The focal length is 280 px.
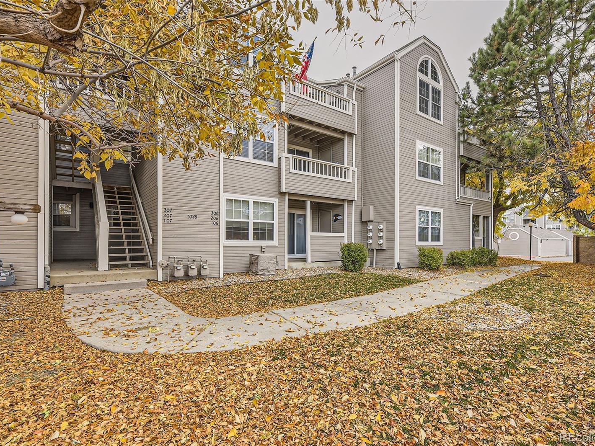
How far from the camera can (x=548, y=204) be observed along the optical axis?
13.2 m

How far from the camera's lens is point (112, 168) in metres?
11.2

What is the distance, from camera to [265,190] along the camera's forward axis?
409 inches

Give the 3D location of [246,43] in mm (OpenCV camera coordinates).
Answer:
(-1738, -6050, 9337)

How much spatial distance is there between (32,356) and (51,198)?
673 centimetres

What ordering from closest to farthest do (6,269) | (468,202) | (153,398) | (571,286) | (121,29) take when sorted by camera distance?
1. (153,398)
2. (121,29)
3. (6,269)
4. (571,286)
5. (468,202)

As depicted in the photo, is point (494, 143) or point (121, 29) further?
point (494, 143)

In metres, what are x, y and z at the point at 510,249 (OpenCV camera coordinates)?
(20.93, 2.61, 27.71)

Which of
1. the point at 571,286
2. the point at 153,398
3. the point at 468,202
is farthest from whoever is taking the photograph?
the point at 468,202

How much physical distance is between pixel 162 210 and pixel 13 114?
13.2 ft

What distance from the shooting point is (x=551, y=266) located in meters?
14.0

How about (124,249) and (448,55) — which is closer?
(124,249)

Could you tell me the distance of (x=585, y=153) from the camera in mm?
7895

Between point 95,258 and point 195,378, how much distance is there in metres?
10.5

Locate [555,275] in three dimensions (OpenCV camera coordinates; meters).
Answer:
(9.82, 2.02, 10.77)

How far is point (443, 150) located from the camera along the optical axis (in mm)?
14343

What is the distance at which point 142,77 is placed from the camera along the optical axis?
12.5 feet

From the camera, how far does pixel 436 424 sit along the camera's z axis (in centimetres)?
234

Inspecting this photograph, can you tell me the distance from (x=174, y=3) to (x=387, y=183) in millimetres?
10381

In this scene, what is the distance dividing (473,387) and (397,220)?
965 cm

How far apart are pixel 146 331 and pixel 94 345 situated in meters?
0.67

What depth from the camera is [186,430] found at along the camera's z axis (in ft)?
7.16

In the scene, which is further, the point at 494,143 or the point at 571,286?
the point at 494,143
